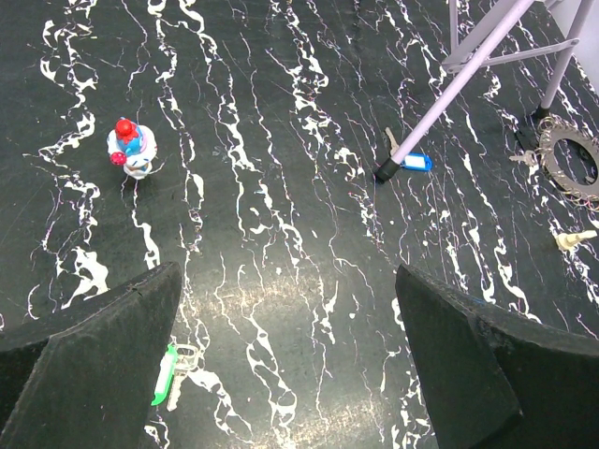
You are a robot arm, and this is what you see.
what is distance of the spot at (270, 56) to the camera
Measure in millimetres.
471 millimetres
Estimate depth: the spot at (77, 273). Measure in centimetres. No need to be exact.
32 centimetres
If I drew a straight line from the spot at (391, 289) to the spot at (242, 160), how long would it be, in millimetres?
219 millimetres
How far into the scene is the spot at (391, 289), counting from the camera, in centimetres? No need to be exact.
41 centimetres
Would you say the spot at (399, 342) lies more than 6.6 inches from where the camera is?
Yes
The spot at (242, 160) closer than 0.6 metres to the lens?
Yes
